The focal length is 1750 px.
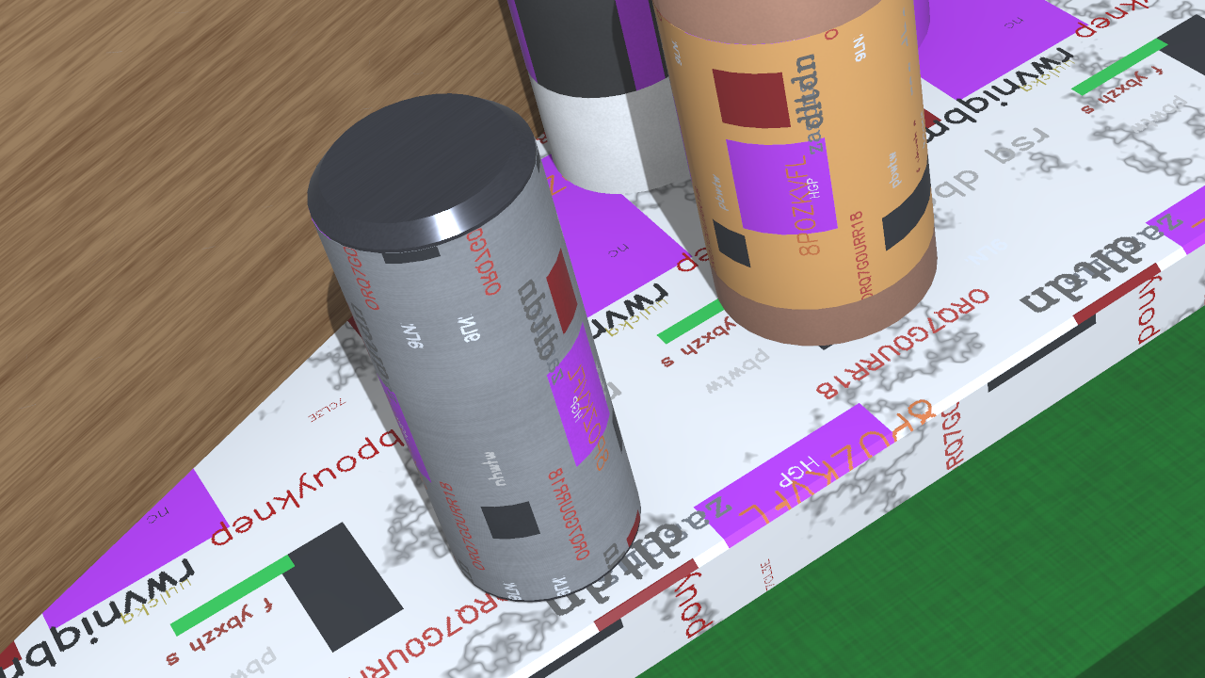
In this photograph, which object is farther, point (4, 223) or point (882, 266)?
point (882, 266)

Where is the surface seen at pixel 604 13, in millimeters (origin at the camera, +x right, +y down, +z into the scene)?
(1, -98, 529)

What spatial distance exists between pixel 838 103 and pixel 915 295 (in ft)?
0.272

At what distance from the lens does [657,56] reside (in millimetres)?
545

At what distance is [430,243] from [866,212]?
0.152 m

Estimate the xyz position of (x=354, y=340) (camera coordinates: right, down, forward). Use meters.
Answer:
(-0.079, 0.000, 0.554)

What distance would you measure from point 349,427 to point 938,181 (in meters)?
0.199

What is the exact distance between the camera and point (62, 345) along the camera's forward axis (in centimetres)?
47.4

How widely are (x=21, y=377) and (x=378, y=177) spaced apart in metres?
0.140

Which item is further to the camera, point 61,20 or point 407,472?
point 407,472

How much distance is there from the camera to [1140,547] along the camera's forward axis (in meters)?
1.199

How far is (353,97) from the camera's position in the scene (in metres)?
0.532

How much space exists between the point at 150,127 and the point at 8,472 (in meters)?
0.101

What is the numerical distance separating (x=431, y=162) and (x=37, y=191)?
0.415 feet

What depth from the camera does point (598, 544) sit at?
0.453m

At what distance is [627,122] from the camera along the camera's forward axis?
557 mm

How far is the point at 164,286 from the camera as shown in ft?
1.627

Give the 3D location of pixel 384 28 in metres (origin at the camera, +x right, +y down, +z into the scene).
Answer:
(-0.066, -0.095, 0.533)

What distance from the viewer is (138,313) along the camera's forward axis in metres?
0.491

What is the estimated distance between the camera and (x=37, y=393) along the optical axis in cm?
47.2
